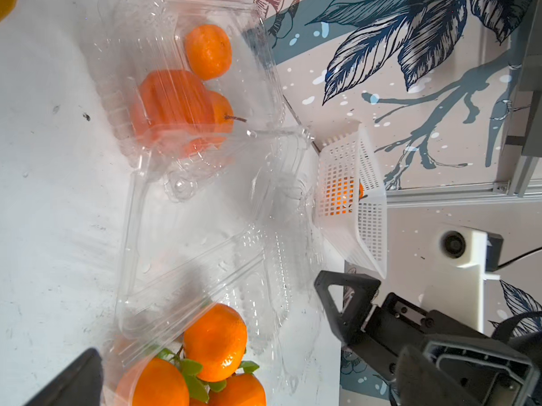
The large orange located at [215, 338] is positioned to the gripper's left.
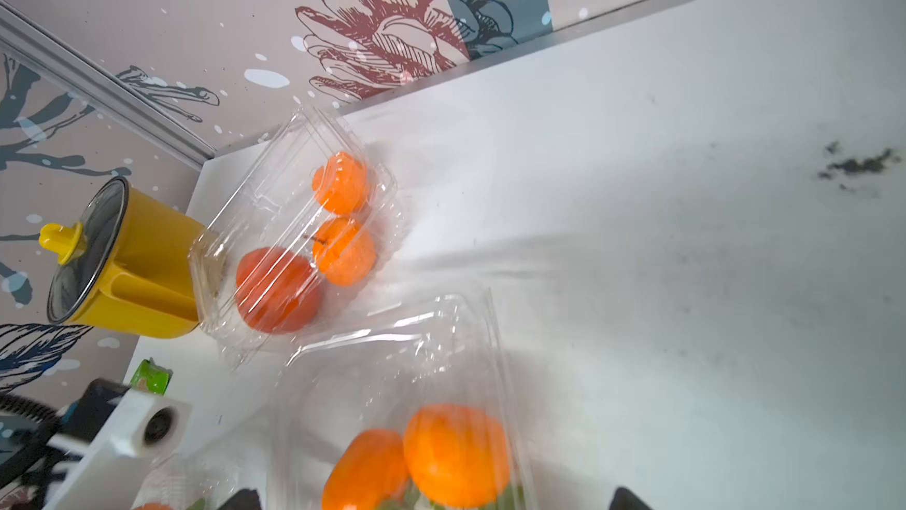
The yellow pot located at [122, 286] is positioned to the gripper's left.
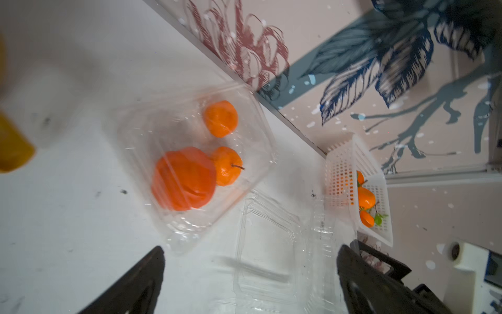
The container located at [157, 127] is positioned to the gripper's left.
